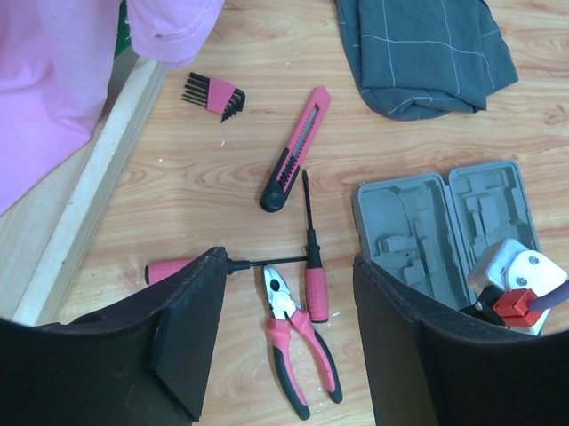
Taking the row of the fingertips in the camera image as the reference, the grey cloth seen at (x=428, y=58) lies above it.
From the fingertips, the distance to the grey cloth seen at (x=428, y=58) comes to 391 mm.
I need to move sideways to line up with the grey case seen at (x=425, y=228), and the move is 161 mm right.
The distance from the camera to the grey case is 422 mm.
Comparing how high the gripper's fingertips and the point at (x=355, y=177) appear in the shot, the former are lower.
